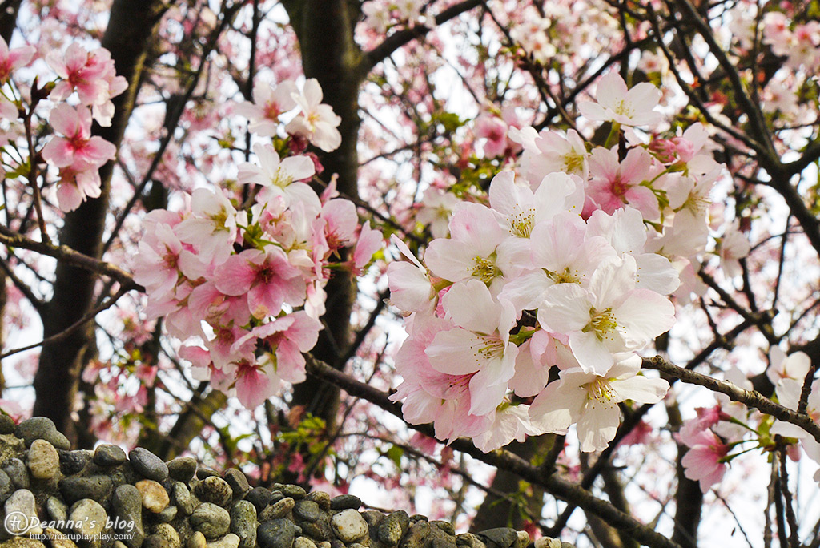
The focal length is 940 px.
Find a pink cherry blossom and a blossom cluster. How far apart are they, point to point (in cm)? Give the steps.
Pink cherry blossom: pixel (593, 402), depth ≈ 25.9 cm
Blossom cluster: pixel (555, 283), depth ≈ 24.0 cm
Gap across the image ≈ 3.6 cm
Depth gap = 25.9 - 24.0 = 1.9 cm
Total distance = √(gap across the image² + depth gap²) = √(3.6² + 1.9²) = 4.1 cm
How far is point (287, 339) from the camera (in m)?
0.346
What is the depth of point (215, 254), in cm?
32.8
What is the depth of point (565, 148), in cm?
34.0
